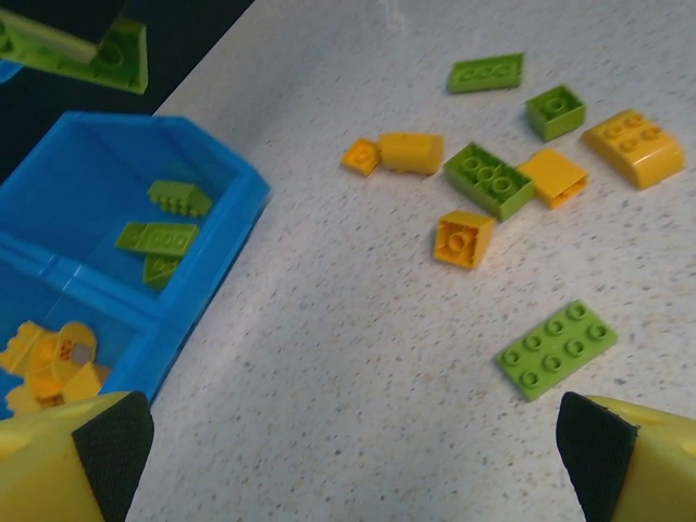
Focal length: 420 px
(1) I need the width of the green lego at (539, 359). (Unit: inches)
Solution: ~1.3 inches
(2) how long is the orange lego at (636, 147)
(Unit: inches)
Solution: ~2.3 inches
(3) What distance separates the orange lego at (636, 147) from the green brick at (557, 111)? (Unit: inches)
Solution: ~2.6 inches
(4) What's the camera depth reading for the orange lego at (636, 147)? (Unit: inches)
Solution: ~11.2 inches
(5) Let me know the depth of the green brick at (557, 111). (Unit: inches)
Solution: ~12.7 inches
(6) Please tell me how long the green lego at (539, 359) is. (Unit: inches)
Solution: ~2.5 inches
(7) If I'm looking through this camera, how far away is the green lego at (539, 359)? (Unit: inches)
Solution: ~9.9 inches
